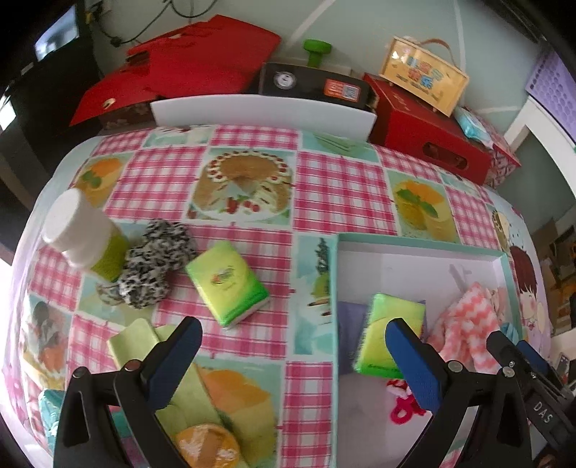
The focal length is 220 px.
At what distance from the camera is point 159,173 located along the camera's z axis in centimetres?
24.0

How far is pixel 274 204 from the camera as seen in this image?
0.24 m

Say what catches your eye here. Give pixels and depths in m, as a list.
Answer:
- green tissue pack (227, 284): 0.170 m
- counter (342, 180): 0.264 m
- leopard scrunchie (155, 263): 0.163 m

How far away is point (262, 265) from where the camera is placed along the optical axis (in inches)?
8.15

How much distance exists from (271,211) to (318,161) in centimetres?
10.4

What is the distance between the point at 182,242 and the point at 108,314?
117 millimetres

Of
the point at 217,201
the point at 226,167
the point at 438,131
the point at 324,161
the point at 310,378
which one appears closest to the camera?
the point at 310,378

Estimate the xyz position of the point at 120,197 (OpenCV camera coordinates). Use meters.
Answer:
(-0.223, -0.073, 0.219)

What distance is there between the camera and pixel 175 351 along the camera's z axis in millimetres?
77

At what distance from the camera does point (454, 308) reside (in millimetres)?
182

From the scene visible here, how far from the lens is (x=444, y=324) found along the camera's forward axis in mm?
177

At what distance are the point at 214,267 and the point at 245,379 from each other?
3.85 inches

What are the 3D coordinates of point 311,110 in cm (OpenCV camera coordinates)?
(3.2, -23.4, 30.8)

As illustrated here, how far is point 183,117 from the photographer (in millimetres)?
311

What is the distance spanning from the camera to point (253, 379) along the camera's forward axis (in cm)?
16.1

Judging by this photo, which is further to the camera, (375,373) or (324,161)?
(324,161)

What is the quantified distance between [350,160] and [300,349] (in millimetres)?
245
